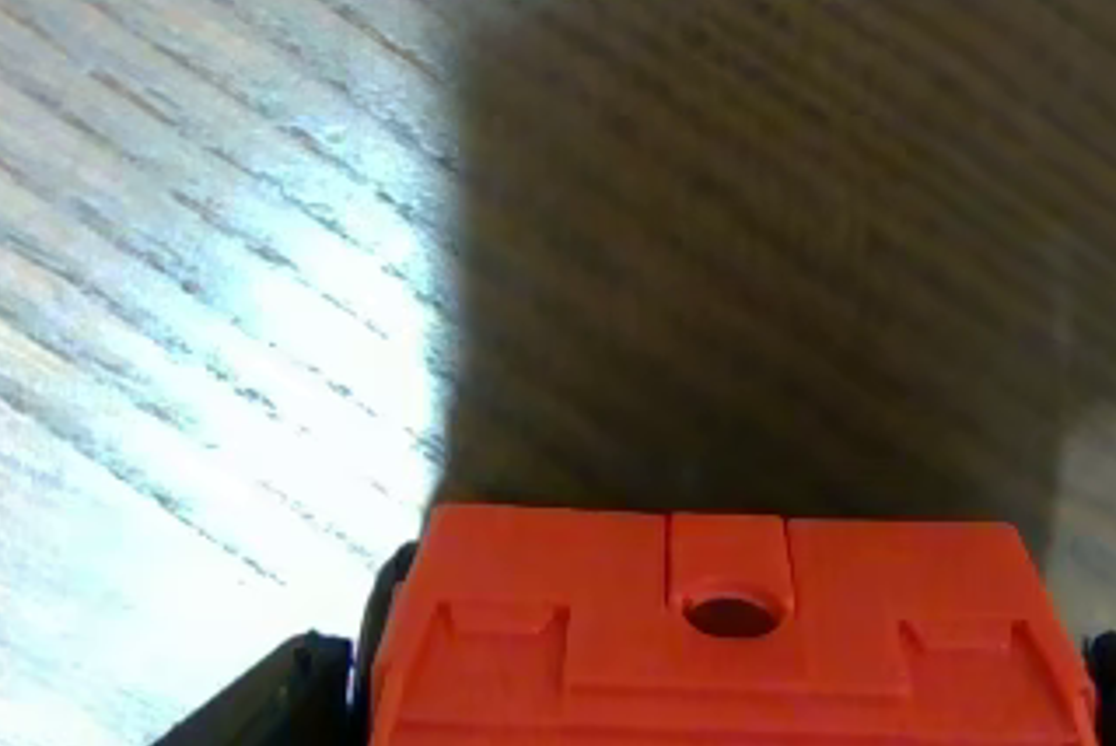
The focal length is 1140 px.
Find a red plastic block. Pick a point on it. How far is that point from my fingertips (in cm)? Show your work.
Where the fingertips would meet: pixel (678, 702), depth ≈ 9.5 cm
Red plastic block: pixel (739, 716), depth ≈ 7.5 cm
Ahead = object depth - fingertip depth = 7.5 - 9.5 = -2.0 cm
Right of the fingertips ≈ 0.4 cm
Down from the fingertips ≈ -0.6 cm
Distance = √(ahead² + right² + down²) = √((-2.0)² + 0.4² + (-0.6)²) = 2.1 cm
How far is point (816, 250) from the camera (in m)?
0.112
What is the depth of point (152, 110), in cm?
10.7
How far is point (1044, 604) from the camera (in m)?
0.085
